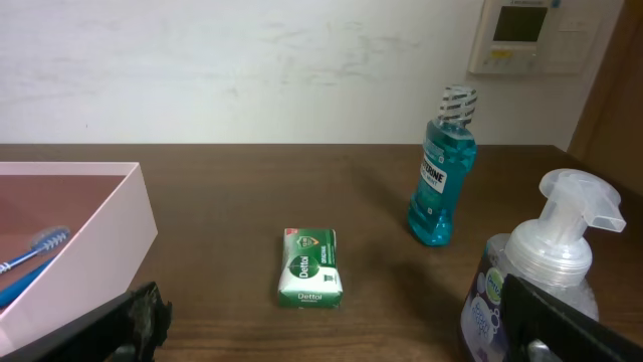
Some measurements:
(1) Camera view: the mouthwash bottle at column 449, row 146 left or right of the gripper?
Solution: Right, no doubt.
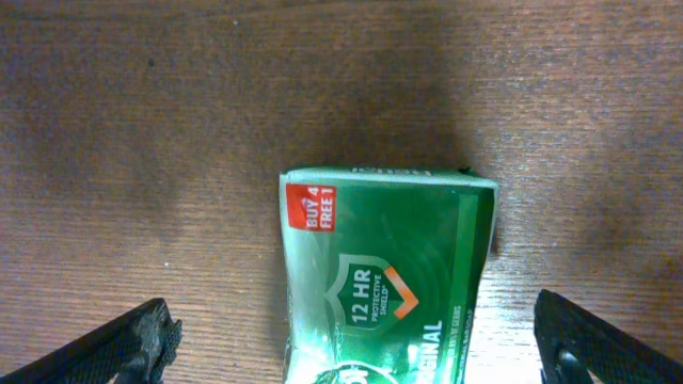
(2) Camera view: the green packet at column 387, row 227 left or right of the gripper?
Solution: Right, no doubt.
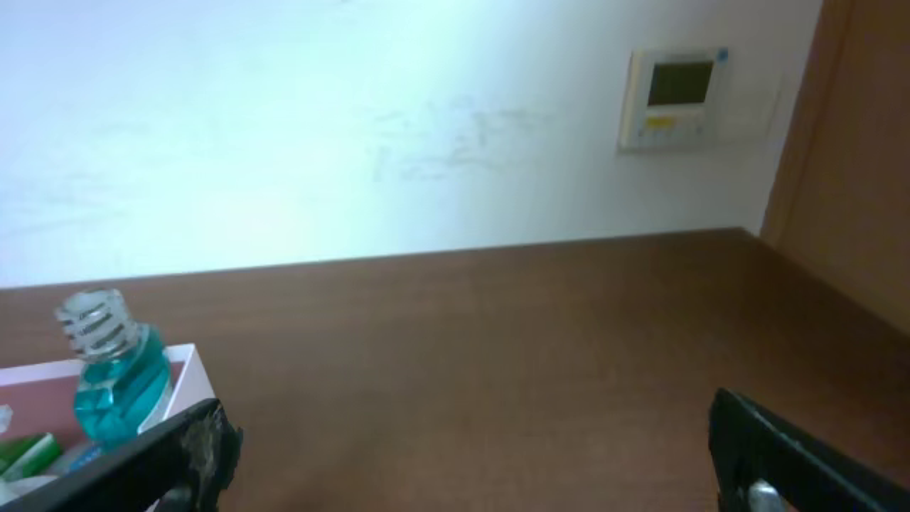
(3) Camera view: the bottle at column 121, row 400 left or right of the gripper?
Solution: Left, no doubt.
